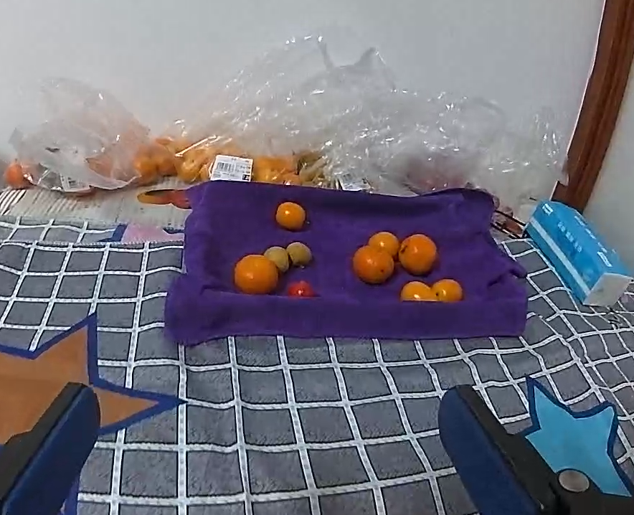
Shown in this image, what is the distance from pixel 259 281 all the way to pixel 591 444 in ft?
1.12

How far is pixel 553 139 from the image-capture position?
0.62m

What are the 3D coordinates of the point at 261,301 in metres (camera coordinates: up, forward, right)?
(-0.036, 0.355, -0.045)

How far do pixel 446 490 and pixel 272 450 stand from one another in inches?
4.93

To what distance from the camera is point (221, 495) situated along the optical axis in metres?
0.24

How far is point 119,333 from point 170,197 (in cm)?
24.0

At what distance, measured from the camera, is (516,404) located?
0.35 meters

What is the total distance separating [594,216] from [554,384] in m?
0.52

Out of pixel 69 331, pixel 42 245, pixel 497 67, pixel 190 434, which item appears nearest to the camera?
pixel 190 434

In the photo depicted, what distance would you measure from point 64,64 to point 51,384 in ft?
1.57

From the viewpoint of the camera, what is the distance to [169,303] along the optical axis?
33.5 centimetres

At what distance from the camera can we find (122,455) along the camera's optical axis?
24.3cm

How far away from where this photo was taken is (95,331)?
32.9cm

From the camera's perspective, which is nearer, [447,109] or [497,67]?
[447,109]

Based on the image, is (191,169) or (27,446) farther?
(191,169)

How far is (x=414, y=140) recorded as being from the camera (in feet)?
1.82

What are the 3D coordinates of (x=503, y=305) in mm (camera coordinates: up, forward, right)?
(-46, 408, 186)

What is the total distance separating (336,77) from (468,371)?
418 mm

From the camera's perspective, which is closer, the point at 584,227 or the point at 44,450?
the point at 44,450

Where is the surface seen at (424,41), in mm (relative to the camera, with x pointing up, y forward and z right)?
(326, 602, 170)

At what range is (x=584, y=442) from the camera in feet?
1.03

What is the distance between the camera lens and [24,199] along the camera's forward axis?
0.47 m

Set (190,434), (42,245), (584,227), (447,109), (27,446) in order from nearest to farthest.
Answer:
(27,446), (190,434), (42,245), (447,109), (584,227)
